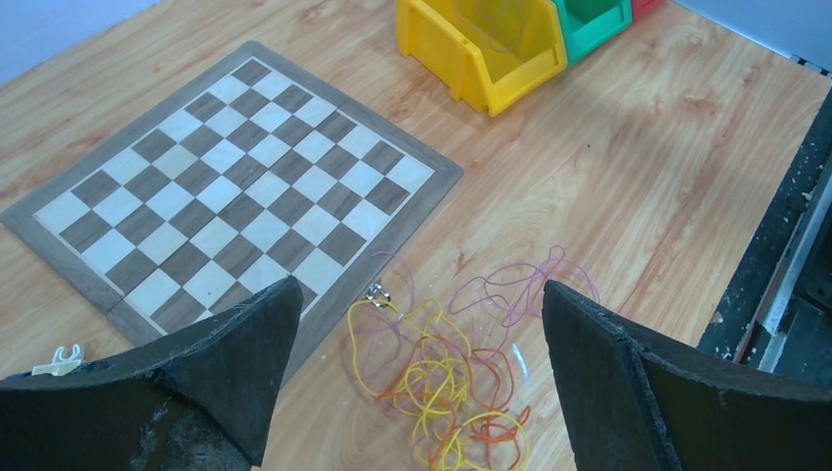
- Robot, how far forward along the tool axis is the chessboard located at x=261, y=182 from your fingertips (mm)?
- 200 millimeters.
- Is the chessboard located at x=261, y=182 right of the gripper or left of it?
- Left, I think.
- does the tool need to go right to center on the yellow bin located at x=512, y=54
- yep
